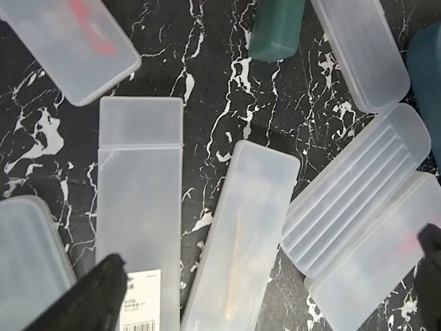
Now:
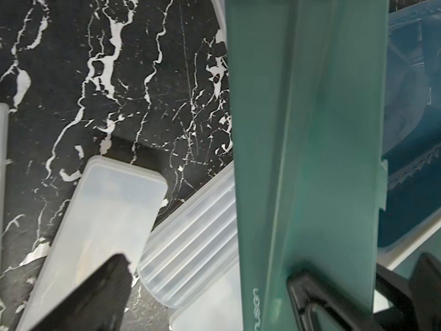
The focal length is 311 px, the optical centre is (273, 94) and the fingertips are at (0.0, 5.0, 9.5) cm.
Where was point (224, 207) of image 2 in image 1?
[345, 188]
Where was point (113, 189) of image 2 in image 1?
[257, 168]
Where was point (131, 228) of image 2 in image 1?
[273, 202]
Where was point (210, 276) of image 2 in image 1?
[340, 250]
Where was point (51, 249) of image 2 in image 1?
[214, 218]
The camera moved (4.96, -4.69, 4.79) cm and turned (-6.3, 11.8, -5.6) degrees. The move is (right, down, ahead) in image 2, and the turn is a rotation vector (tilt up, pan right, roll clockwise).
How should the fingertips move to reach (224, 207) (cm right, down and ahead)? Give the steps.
Match in image 1: (345, 188)
Lens distortion: small
Corrected for the turn = (345, 188) rotated by (6.3, -11.8, 5.6) degrees = (271, 153)
Disparity in y = 153 - 207 = -54 px
Pixels from centre = 153 - 94 = 59 px
Depth = (focal length * move down - pixels from centre * move ahead) / disparity = (311 * (-4.69) - 59 * 4.79) / (-54) = (-1458.59 - 282.61) / (-54) = -1741.2 / (-54) = 32.2 cm
Right of the camera: about -5.1 cm
Down from the camera: about 11.0 cm
Offset = (right, down, depth) - fingertips = (-5.1, 11.0, 32.2) - (0.0, 5.0, 9.5) = (-5.1, 6.0, 22.7) cm
Is that point where the fingertips would close? no
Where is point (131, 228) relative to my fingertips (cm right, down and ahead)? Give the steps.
Match in image 1: (273, 202)
Lens distortion: small
Corrected for the turn = (273, 202) rotated by (6.3, -11.8, 5.6) degrees = (200, 163)
Disparity in x = 200 - 131 = 69 px
Pixels from centre = 200 - 273 = -73 px
Depth = (focal length * move right - pixels from centre * move ahead) / disparity = (311 * 4.96 - (-73) * 4.79) / 69 = (1542.56 - (-349.67)) / 69 = 1892.23 / 69 = 27.4 cm
Right of the camera: about -12.5 cm
Down from the camera: about 11.1 cm
Offset = (right, down, depth) - fingertips = (-12.5, 11.1, 27.4) - (0.0, 5.0, 9.5) = (-12.5, 6.1, 17.9) cm
Is that point where the fingertips would close? no
